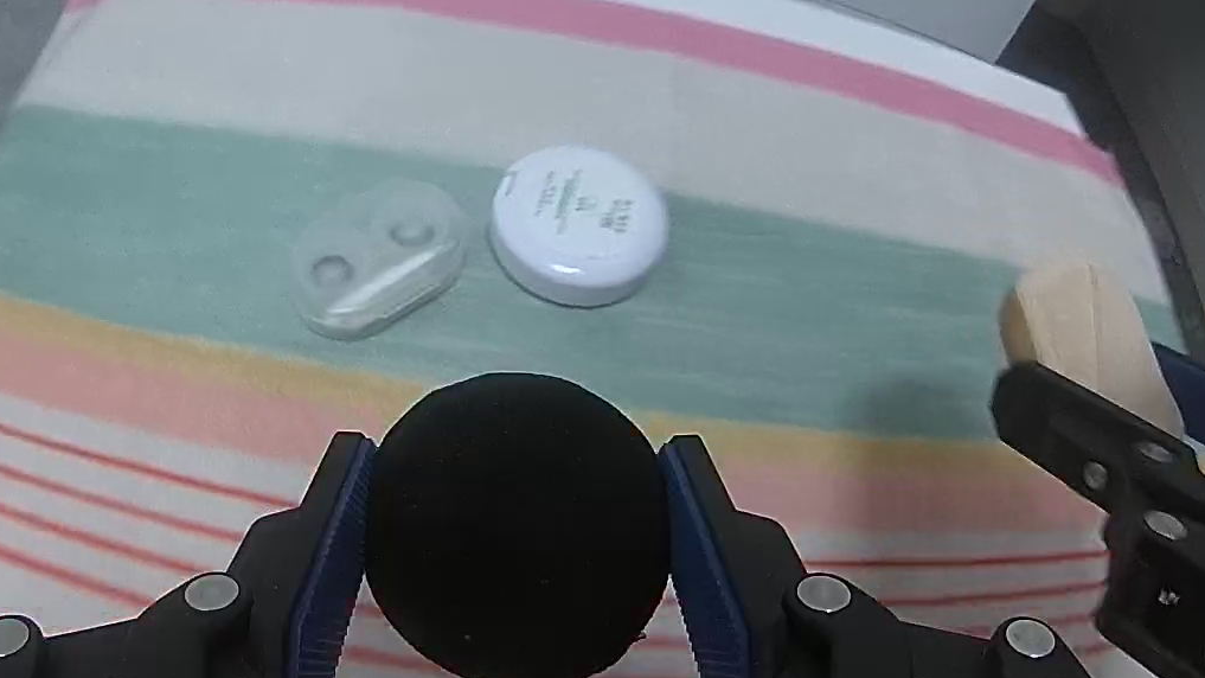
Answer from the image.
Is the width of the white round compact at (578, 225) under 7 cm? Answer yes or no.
yes

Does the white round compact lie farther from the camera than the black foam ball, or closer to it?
farther

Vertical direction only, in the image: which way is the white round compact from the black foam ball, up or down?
up

